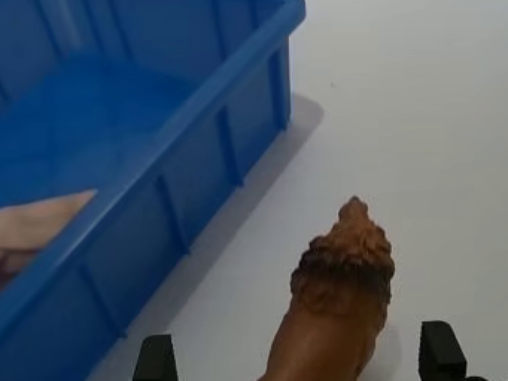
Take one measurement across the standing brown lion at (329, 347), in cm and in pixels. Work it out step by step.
True span ~ 3.2 cm
Edge pixels: (279, 326), (367, 363)
Apparent span = sqrt((367 - 279)**2 + (363 - 326)**2) = 95 px
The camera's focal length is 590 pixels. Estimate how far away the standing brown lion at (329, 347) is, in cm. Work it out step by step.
Distance from the camera = focal length * true span / apparent span = 590 * 3.2 / 95 = 19.9 cm
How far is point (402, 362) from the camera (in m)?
0.23
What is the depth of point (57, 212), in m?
0.25
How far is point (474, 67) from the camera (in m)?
0.35
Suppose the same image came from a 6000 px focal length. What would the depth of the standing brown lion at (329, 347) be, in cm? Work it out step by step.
Distance from the camera = focal length * true span / apparent span = 6000 * 3.2 / 95 = 202.1 cm
